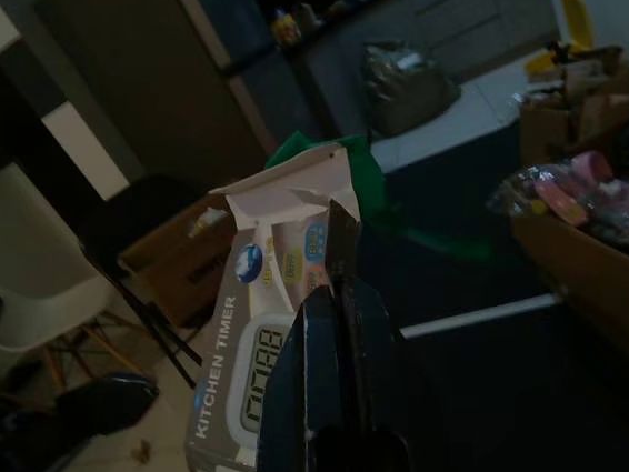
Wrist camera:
> Need depth of the spot at (191, 275) from the camera. Give it in m.
The spot at (191, 275) sits about 1.064 meters away.
> Need depth of the spot at (576, 284) from the camera. Give it in m.
The spot at (576, 284) sits about 0.848 meters away.
> Need depth of the spot at (310, 405) from the camera. Give it in m.
The spot at (310, 405) sits about 0.077 meters away.
> Need depth of the spot at (189, 295) from the camera. Give it in m.
The spot at (189, 295) sits about 1.070 meters away.
> Need depth of the spot at (253, 340) from the camera. Give it in m.
The spot at (253, 340) sits about 0.147 meters away.
